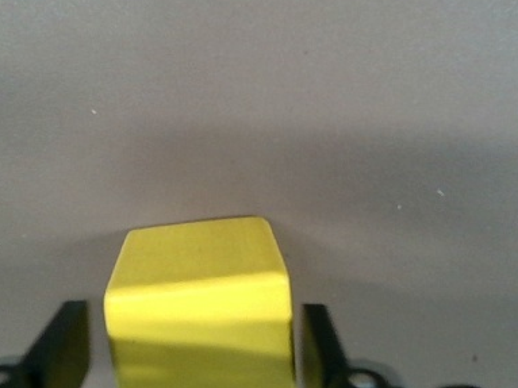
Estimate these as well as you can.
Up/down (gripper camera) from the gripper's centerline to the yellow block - Up.
